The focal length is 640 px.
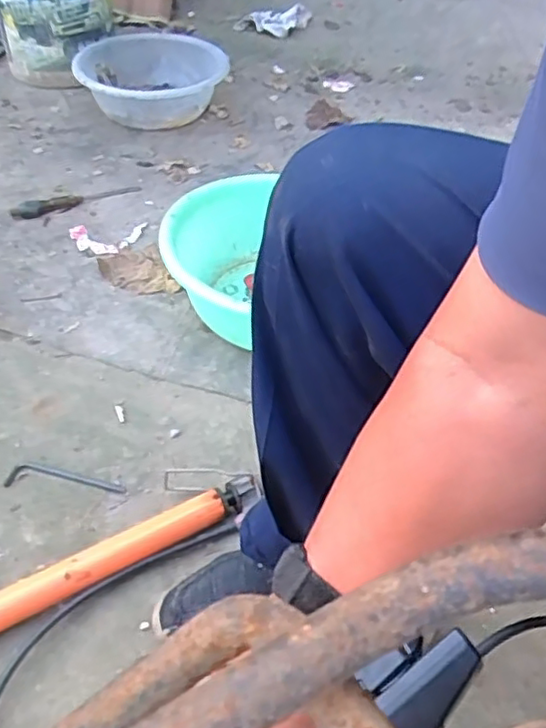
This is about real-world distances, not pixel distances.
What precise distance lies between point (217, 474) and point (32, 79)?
3.940 feet

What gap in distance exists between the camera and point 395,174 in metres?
0.336

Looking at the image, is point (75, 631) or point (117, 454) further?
point (117, 454)

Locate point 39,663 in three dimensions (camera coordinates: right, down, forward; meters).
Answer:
(-0.218, 0.278, 0.605)

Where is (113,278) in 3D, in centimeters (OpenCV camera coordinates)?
(-25.9, -13.9, 101.2)

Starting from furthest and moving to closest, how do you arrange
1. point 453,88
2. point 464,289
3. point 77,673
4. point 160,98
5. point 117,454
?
point 453,88, point 160,98, point 117,454, point 77,673, point 464,289

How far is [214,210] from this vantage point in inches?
39.10

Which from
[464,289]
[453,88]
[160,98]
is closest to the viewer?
[464,289]

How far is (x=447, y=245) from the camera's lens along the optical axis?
1.089 ft

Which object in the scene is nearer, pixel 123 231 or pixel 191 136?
pixel 123 231

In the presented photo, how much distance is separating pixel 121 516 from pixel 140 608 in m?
0.110

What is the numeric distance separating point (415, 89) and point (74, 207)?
93.5 centimetres

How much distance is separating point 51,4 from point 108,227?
58.7cm

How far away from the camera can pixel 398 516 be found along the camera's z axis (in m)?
0.307

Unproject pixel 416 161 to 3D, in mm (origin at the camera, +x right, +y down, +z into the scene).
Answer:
(77, -109, 338)

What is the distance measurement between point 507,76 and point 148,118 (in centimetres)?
94.6

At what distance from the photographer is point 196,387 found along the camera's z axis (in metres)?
0.855

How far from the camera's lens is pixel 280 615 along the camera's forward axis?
0.091 metres

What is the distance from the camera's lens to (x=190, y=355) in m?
0.914

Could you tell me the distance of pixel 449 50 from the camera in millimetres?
1652

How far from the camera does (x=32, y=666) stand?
0.602 m

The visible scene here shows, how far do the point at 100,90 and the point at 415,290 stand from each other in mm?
1125
